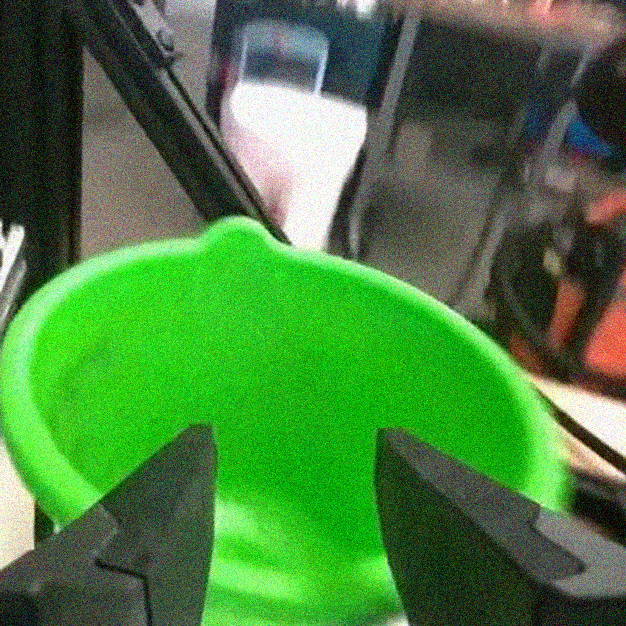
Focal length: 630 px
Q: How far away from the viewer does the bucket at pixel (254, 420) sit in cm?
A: 27
